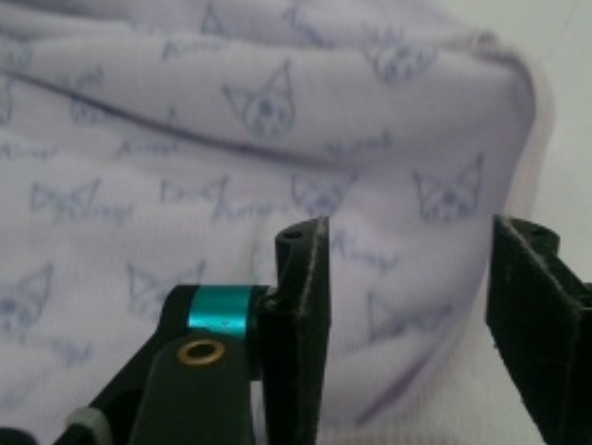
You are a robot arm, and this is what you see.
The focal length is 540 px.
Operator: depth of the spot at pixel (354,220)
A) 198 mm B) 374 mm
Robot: A
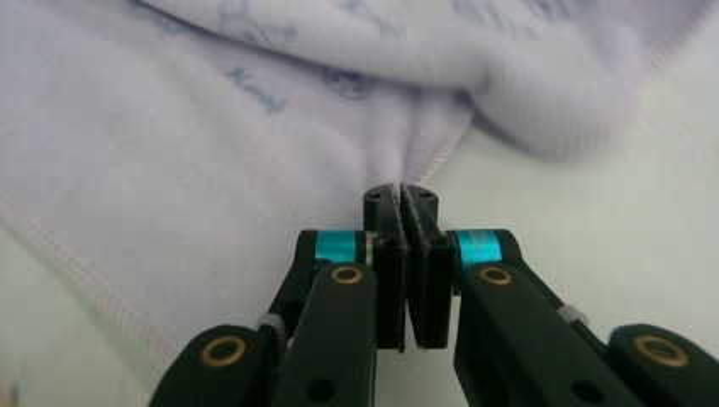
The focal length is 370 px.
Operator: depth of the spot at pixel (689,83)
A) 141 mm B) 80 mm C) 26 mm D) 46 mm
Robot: A
